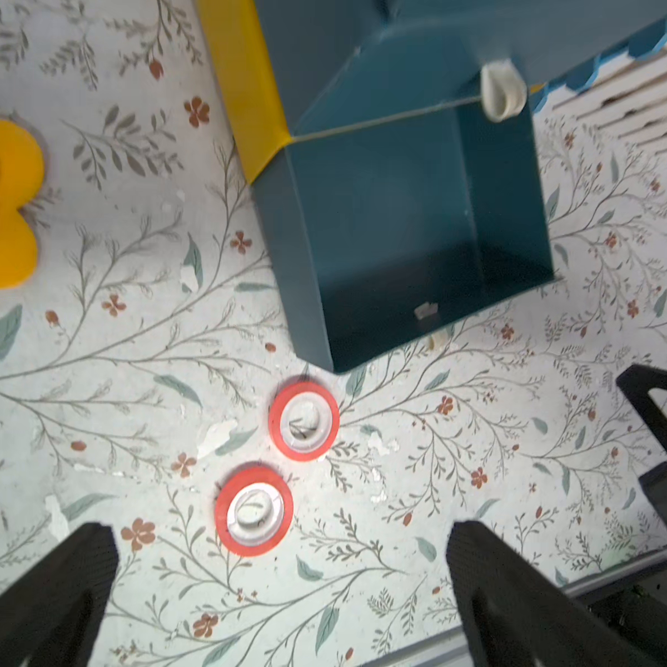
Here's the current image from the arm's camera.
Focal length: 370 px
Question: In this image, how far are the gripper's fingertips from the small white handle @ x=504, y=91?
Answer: ~18.9 centimeters

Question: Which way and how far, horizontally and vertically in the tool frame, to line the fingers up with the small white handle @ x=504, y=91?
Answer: right by 9.4 centimeters / up by 10.2 centimeters

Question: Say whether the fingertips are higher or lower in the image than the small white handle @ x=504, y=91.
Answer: lower

